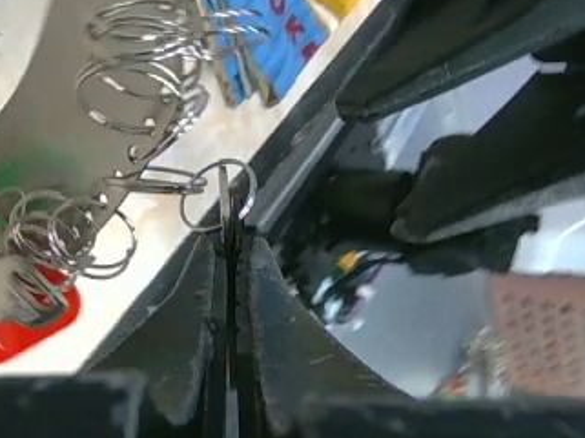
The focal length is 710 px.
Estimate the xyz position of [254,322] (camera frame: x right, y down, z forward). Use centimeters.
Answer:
(-0.5, 1.4, 9.8)

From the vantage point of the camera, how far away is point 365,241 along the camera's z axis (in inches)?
20.00

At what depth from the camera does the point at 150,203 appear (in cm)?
38.3

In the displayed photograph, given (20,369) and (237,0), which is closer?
(20,369)

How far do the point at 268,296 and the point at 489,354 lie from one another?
0.883 m

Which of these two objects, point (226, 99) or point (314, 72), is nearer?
point (226, 99)

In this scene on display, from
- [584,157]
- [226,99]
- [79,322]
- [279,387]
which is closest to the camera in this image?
[279,387]

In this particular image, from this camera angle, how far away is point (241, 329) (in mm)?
96

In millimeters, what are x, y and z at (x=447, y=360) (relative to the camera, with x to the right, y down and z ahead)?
(169, 155, 817)

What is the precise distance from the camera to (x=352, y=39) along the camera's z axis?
61.6 centimetres

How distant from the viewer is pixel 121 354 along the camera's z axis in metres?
0.087

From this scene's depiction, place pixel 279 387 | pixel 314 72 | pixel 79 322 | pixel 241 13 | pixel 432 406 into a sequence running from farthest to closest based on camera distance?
pixel 314 72, pixel 241 13, pixel 79 322, pixel 279 387, pixel 432 406

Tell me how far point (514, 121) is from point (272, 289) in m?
0.108

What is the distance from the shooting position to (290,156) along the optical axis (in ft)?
1.749

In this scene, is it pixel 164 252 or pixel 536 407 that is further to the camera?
pixel 164 252

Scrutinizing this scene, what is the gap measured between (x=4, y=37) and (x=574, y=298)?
75.1cm

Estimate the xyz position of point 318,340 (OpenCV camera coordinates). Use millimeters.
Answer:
(3, 15, 93)

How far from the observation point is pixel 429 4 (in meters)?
0.193

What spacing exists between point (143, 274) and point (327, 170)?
193 millimetres

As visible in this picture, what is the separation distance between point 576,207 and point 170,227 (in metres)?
0.237

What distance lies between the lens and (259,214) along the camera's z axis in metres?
0.486

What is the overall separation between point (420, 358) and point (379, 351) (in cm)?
10.3

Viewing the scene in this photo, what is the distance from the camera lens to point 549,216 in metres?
0.432
